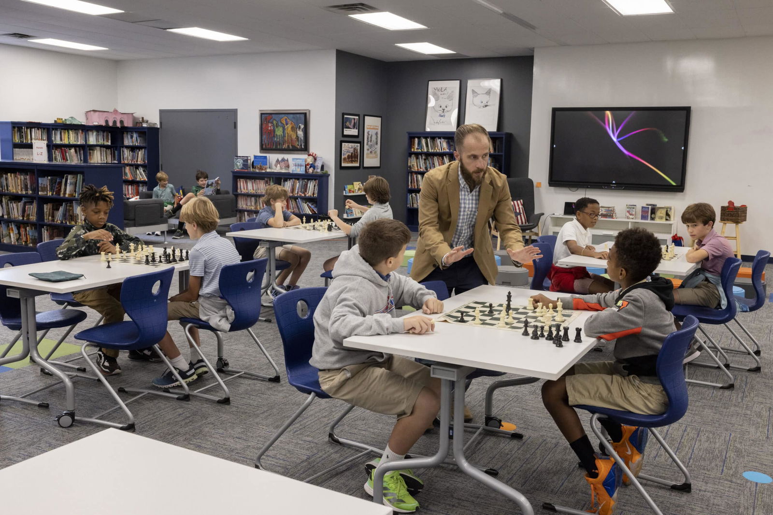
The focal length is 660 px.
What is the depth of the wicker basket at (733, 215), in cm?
914.1
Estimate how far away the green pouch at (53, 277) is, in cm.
358.6
